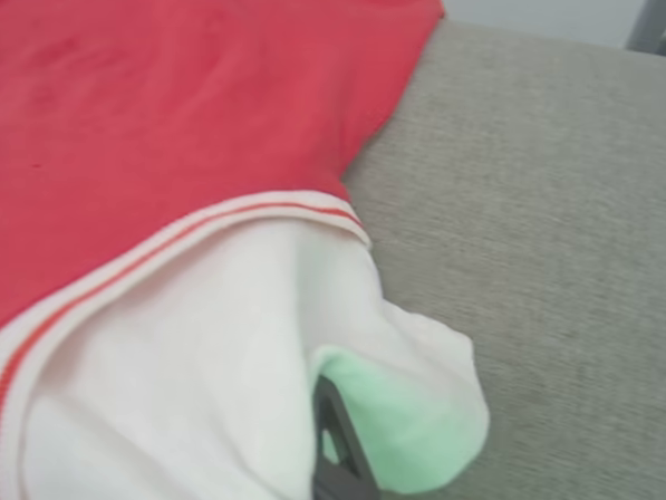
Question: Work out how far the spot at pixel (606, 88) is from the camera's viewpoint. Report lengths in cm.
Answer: ~27.9 cm

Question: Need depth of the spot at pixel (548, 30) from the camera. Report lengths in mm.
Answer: ~492 mm

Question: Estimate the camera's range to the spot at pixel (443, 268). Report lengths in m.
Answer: ~0.206 m

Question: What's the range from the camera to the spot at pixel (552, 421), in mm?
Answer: ~172 mm

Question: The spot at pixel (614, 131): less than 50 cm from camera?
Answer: yes

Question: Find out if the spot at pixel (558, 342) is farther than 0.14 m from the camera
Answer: yes

